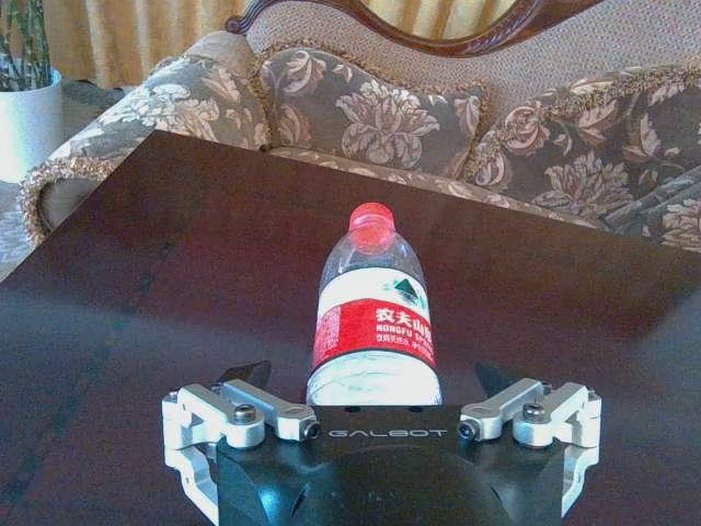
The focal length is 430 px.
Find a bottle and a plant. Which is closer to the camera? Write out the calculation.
Bottle: pixel (374, 358), depth ≈ 19.2 cm
Plant: pixel (25, 70), depth ≈ 139.7 cm
Compare the depths: 19.2 < 139.7
Closer to the camera: bottle
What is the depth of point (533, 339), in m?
0.310
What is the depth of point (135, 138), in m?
0.780
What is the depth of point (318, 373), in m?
0.199
